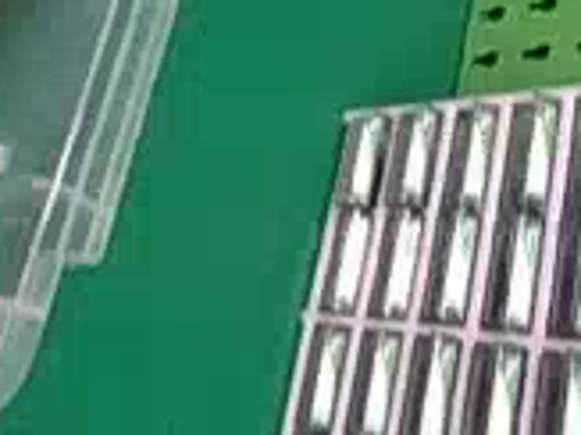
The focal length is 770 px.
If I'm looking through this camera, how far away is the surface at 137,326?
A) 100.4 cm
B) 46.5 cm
B)
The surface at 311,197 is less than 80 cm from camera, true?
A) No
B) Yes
B)
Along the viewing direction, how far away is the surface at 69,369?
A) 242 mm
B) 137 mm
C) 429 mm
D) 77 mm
C)
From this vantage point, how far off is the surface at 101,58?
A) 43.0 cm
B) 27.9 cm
B)
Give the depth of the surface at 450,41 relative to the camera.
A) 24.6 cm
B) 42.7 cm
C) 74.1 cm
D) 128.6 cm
C)
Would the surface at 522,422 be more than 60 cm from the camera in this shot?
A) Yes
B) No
B)
